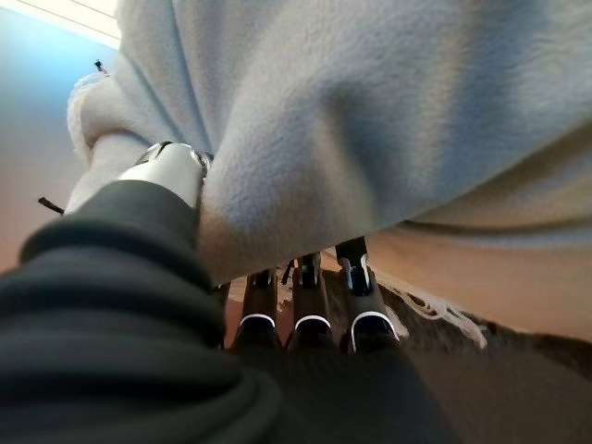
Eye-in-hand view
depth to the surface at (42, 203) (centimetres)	55
